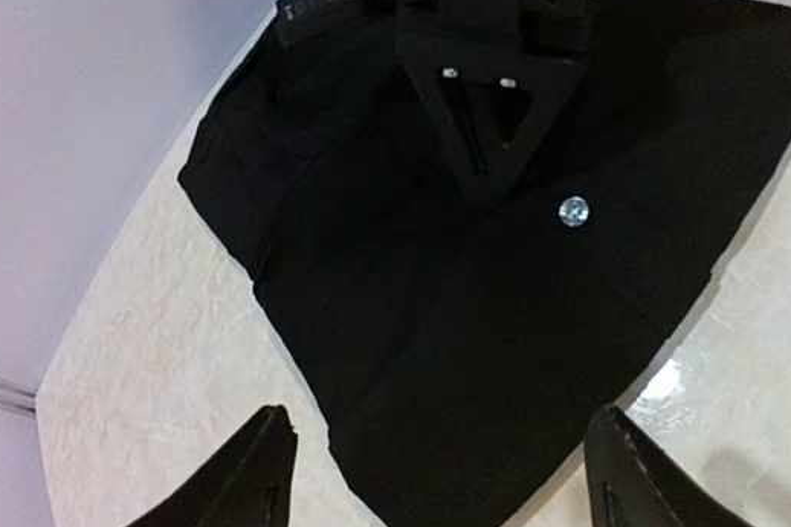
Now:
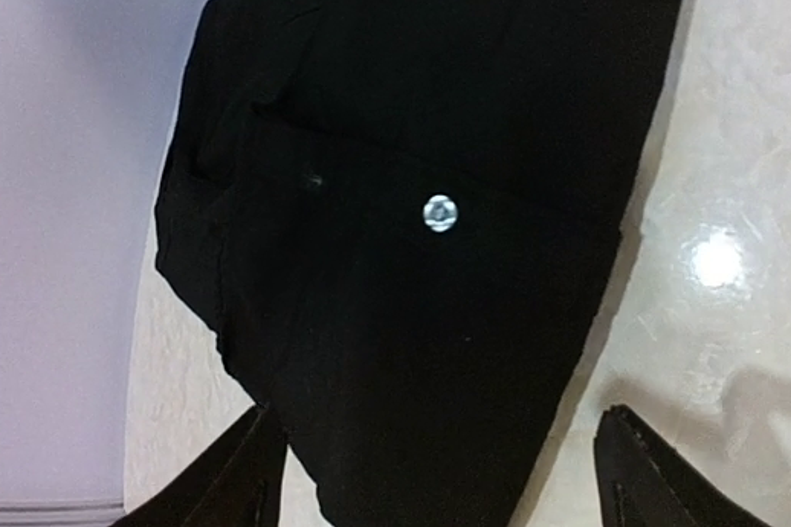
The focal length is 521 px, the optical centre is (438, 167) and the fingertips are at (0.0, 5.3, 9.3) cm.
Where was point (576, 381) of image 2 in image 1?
[628, 394]
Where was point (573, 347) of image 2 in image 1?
[643, 359]
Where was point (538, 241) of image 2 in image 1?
[650, 260]
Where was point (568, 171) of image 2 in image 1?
[689, 214]
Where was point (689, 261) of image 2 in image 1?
[754, 317]
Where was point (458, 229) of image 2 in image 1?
[585, 229]
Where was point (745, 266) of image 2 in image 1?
out of view
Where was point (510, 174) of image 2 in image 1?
[642, 200]
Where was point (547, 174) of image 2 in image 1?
[672, 210]
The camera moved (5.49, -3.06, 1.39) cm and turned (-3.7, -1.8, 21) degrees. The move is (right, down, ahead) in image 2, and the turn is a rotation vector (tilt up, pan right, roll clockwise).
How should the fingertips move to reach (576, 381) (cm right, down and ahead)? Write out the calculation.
Same point in image 1: (628, 394)
Lens distortion: too large to triangulate
Depth by eye: about 16.5 cm
Right of the camera: about 4.8 cm
Down from the camera: about 7.3 cm
From the fingertips = (right, down, depth) - fingertips = (4.8, 7.3, 16.5) - (0.0, 5.3, 9.3) = (4.8, 2.0, 7.2) cm
Between the fingers? no
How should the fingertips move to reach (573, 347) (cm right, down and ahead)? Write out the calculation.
Same point in image 1: (643, 359)
Lens distortion: too large to triangulate
Depth by eye: about 15.5 cm
Right of the camera: about 4.3 cm
Down from the camera: about 5.7 cm
From the fingertips = (right, down, depth) - fingertips = (4.3, 5.7, 15.5) - (0.0, 5.3, 9.3) = (4.3, 0.4, 6.2) cm
Between the fingers? no
